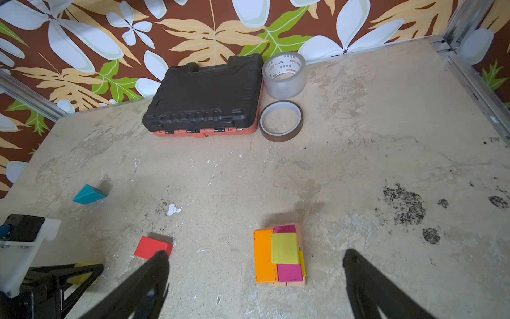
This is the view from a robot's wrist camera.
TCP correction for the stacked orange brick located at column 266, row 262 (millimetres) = right 17 and down 127
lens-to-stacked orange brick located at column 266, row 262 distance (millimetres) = 229
